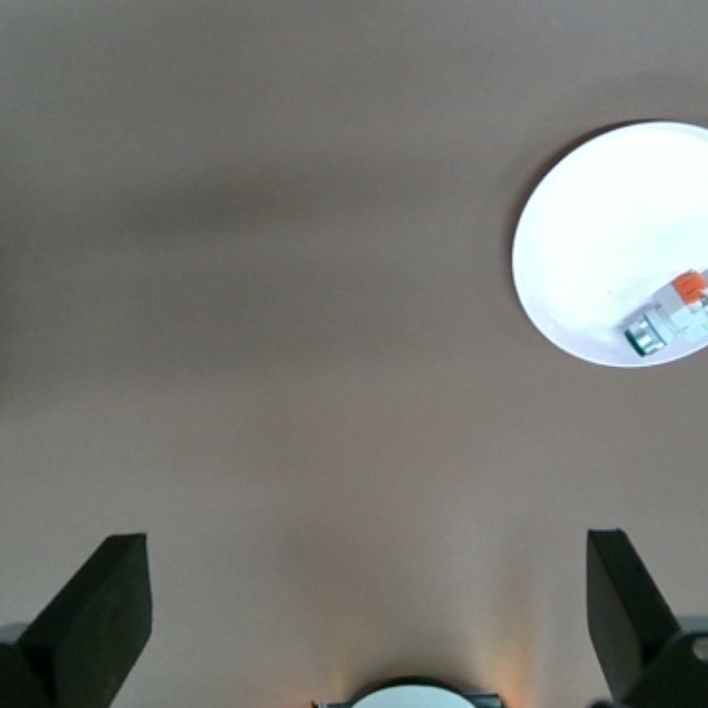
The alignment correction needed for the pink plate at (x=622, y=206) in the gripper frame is 15.7 cm right and 6.6 cm up.
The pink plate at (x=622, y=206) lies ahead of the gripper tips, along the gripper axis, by 36.0 cm.
